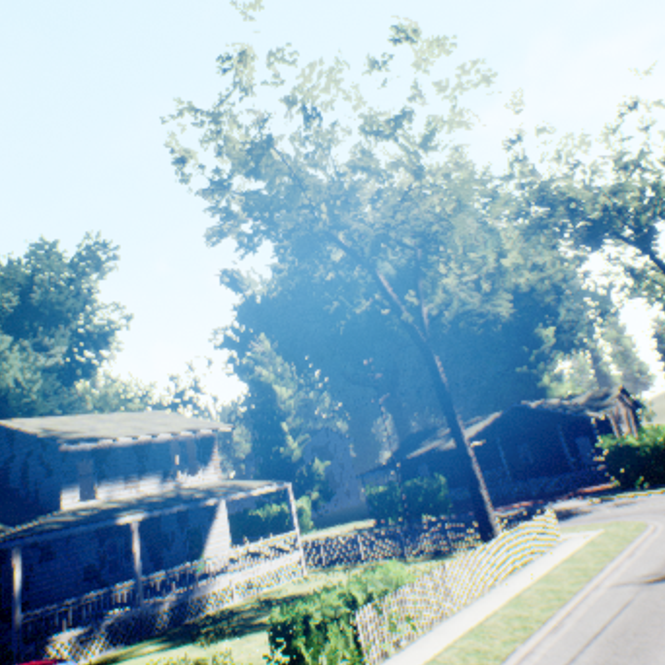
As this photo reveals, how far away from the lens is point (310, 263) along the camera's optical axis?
33.2 metres

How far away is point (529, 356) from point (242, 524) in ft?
133

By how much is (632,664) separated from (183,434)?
1054 inches

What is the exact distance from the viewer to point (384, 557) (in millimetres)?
33254

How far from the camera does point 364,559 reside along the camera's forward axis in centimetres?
3390

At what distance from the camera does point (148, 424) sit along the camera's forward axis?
3578 cm

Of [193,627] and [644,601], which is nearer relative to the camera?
[644,601]

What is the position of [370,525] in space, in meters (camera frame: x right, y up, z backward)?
(2.72, -14.81, -53.59)

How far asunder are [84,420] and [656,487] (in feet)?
108

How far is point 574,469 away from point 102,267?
42.3 m

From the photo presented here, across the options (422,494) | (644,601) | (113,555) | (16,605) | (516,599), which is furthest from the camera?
(422,494)

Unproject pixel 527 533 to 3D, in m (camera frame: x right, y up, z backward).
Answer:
(7.28, -7.32, -26.10)

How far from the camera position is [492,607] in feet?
64.7

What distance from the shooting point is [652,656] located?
45.8ft

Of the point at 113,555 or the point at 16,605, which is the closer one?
the point at 16,605

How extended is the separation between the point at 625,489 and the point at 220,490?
2516 centimetres

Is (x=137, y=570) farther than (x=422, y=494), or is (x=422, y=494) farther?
(x=422, y=494)

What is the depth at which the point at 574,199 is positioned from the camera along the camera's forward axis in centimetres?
5211

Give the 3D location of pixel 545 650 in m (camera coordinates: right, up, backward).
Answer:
(4.58, -6.76, -15.60)

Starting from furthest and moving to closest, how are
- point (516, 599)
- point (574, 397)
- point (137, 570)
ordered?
point (574, 397) > point (137, 570) > point (516, 599)

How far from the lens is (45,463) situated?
30.8 m

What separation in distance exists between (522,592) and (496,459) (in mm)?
39500

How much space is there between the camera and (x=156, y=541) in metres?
33.3
